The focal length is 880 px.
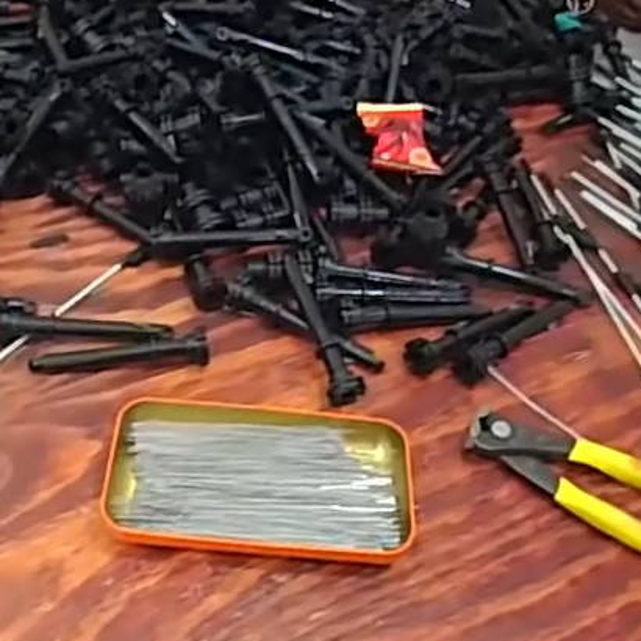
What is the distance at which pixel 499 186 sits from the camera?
60.1 cm

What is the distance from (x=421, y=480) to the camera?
454mm

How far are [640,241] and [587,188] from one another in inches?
2.19

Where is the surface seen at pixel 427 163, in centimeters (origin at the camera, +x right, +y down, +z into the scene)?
(7.0, -10.3, 58.1)

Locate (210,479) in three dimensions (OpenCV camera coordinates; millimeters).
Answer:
(-54, 78, 428)

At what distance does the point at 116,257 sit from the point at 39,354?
89mm

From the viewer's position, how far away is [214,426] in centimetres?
44.7

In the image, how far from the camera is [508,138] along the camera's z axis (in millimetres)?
656

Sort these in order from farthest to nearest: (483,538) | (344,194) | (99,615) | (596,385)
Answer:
(344,194)
(596,385)
(483,538)
(99,615)

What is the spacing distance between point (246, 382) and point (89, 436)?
9.1 cm

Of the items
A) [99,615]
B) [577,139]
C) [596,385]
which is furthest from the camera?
[577,139]

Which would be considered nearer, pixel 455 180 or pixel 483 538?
pixel 483 538

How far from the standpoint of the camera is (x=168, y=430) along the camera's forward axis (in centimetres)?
44.0

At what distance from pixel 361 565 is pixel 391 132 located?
300 millimetres

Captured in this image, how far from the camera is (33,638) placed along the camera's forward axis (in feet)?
1.219

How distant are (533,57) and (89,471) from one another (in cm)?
50.5

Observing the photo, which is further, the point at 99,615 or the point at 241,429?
the point at 241,429

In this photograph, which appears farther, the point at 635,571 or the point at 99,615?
the point at 635,571

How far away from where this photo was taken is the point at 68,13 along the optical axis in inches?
26.04

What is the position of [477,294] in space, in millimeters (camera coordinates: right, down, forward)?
(95, -16, 545)

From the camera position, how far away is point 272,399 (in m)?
0.476

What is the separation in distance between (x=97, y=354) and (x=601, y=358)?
11.37 inches

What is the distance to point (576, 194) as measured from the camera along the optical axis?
0.630 metres
